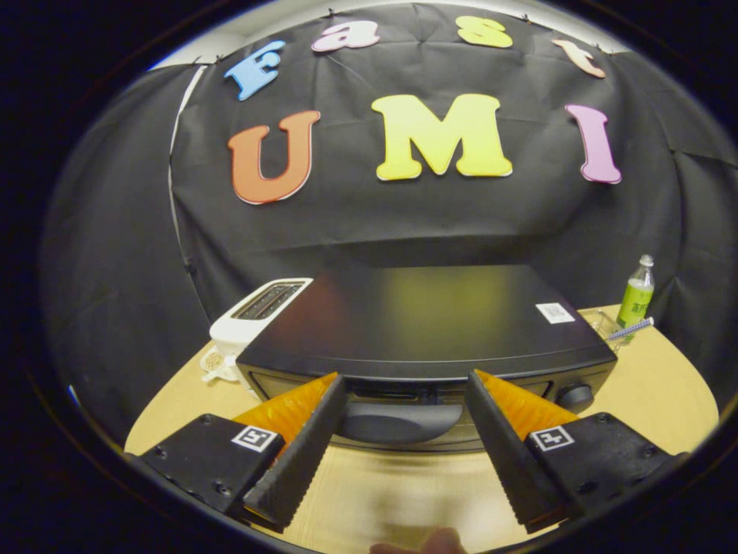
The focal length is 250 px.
which one closer to camera, the point at (386, 198) or the round knob at (576, 396)? -> round knob at (576, 396)
Determine the distance from the point at (536, 245) to the black toaster oven at (433, 319). Answer in inches. -> 20.1
The white slot toaster at (258, 314) is how far from the camera? Answer in inches. -> 12.6
Estimate how far from the lens the black toaster oven at (433, 319) is. Answer in inches. -> 8.2
The point at (310, 398) — depth? Answer in inches. -> 4.4
Which is closer to where the photo was taken from, the point at (314, 411) or the point at (435, 337)? -> point at (314, 411)
The point at (312, 191) — depth? Answer in inches. -> 23.7
